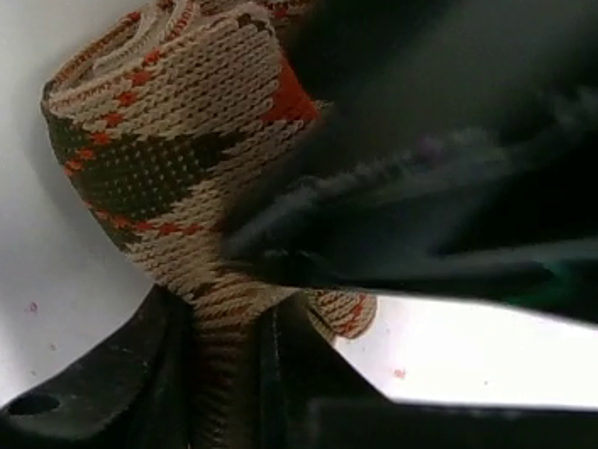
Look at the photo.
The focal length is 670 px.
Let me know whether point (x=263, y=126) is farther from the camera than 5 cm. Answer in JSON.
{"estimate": true}
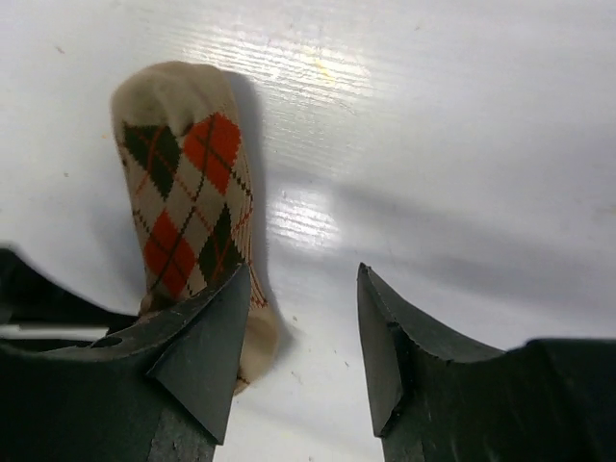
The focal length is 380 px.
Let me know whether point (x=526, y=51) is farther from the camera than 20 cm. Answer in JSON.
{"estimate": false}
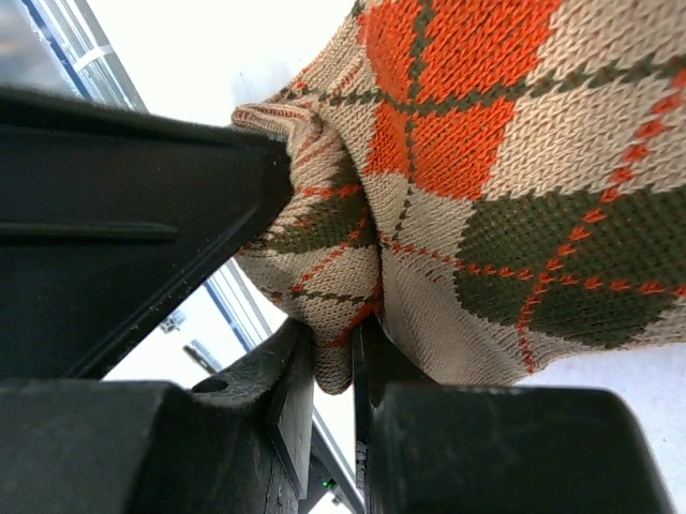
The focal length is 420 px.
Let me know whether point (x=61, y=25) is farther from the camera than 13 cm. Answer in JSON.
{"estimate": true}
